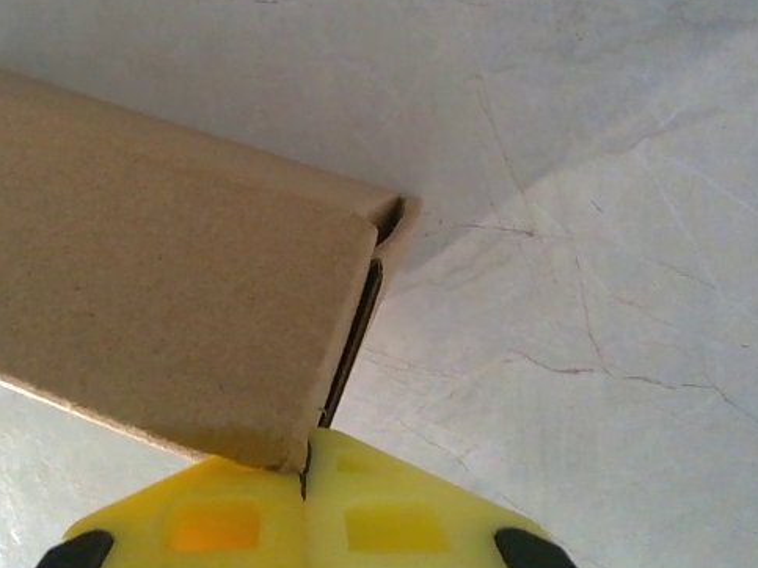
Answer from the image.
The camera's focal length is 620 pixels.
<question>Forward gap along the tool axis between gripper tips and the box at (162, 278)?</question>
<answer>1.2 centimetres</answer>
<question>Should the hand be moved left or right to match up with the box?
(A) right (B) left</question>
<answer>B</answer>
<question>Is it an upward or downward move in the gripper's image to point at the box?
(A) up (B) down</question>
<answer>A</answer>
